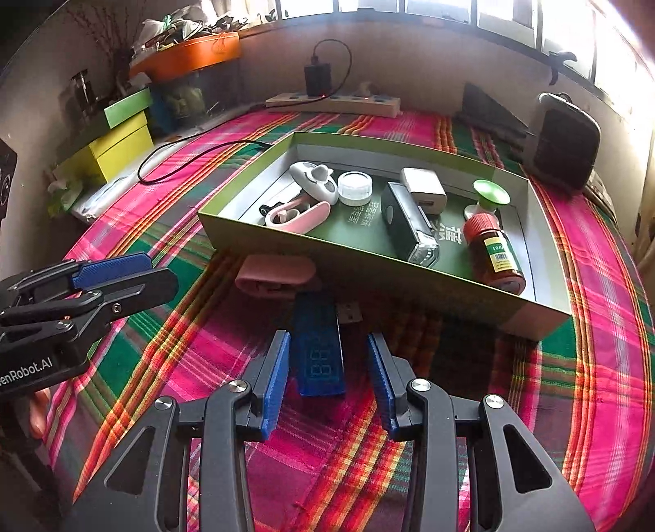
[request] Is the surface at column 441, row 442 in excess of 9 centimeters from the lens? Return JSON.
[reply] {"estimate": false}
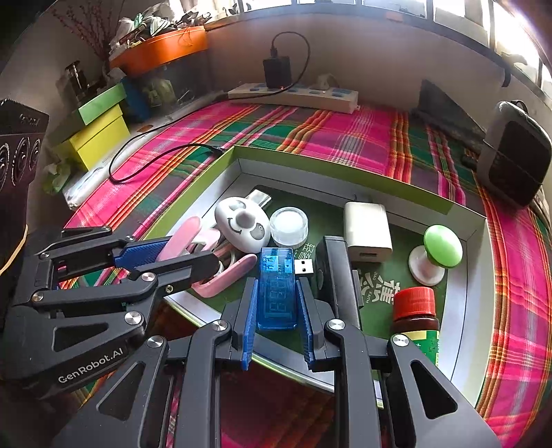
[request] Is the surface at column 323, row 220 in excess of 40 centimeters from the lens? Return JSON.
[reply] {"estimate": false}
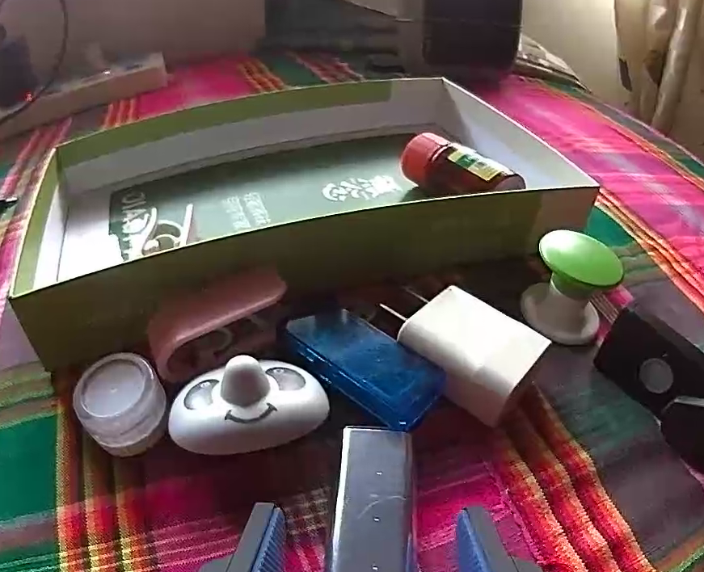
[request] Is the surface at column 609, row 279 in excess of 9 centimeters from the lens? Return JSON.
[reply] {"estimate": true}
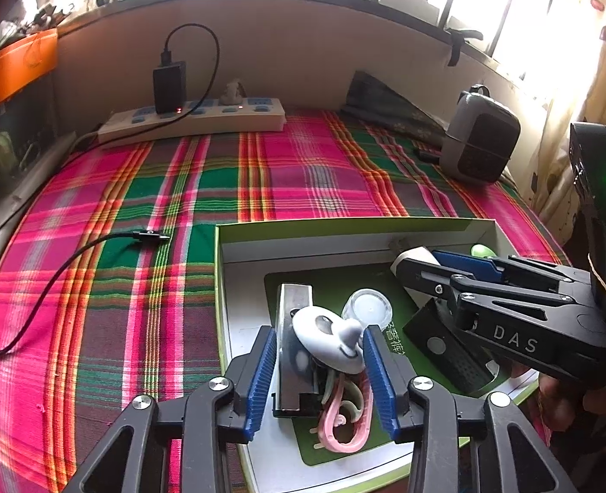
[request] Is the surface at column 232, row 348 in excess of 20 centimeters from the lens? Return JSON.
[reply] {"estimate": false}
